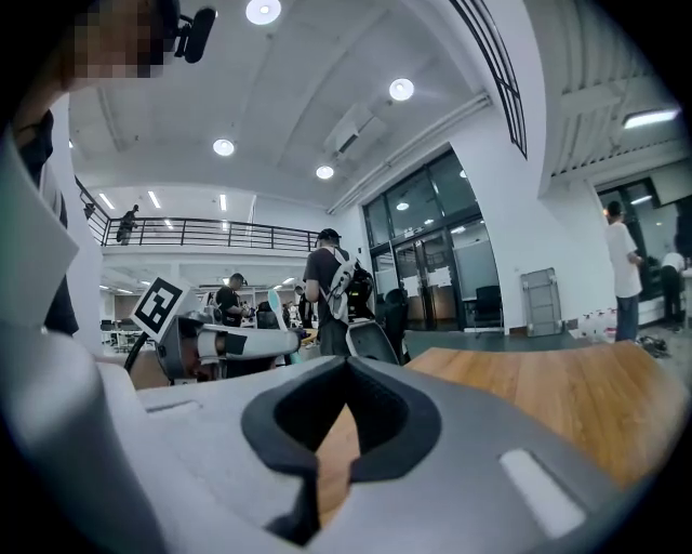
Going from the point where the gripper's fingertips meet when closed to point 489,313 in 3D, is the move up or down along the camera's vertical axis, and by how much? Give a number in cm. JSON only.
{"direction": "down", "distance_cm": 73.0}

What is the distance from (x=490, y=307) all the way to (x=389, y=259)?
10.232 feet

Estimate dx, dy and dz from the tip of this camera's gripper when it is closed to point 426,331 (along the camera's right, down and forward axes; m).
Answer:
(2.121, 1.489, 3.953)

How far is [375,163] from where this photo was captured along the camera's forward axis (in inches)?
183.32

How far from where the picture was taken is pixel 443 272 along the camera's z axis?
12.360 feet

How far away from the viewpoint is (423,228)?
4.098m

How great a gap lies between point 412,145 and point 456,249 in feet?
9.794

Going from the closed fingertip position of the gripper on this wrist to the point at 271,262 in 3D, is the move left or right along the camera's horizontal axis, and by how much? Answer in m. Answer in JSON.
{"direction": "left", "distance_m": 2.330}

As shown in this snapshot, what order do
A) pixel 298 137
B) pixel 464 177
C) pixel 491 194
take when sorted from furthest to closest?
pixel 298 137
pixel 464 177
pixel 491 194

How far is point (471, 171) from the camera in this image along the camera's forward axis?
2773mm

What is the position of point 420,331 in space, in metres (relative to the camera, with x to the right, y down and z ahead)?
(1.983, 1.578, 4.194)

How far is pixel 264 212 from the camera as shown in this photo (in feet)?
16.499

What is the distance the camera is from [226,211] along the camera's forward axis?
5.935 m

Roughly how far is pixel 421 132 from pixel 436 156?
78.7 centimetres

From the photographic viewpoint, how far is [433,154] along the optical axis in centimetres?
352.2

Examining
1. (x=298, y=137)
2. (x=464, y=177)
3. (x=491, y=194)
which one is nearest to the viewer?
(x=491, y=194)

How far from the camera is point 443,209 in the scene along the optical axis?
3706mm

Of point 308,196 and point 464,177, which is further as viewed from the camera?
point 308,196

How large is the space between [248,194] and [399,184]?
5.093 m

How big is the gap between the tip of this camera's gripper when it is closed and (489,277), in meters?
4.173

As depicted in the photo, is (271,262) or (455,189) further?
(271,262)

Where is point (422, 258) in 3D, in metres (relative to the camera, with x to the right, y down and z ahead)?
(2.021, -0.464, 4.251)

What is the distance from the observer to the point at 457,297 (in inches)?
137.20

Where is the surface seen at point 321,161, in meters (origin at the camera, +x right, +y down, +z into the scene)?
(-0.944, -3.953, 4.993)

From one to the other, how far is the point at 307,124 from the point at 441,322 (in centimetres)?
660.9

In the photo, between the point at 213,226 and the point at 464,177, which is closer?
the point at 464,177

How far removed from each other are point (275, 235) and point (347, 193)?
2838mm
